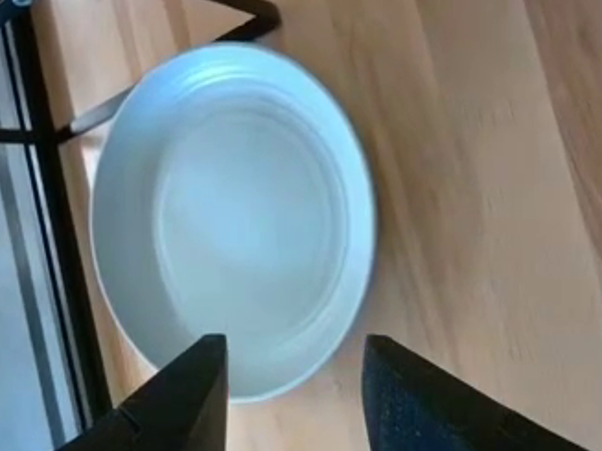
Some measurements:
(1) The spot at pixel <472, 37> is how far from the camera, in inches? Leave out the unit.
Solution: 11.1
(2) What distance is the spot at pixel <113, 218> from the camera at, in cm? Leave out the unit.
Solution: 37.5
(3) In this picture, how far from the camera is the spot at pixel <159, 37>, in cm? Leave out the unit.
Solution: 37.9
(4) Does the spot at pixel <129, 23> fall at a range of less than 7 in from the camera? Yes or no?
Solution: No.
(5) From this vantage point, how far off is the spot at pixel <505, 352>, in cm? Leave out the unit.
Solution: 27.7
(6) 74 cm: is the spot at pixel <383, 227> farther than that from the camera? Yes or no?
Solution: No.
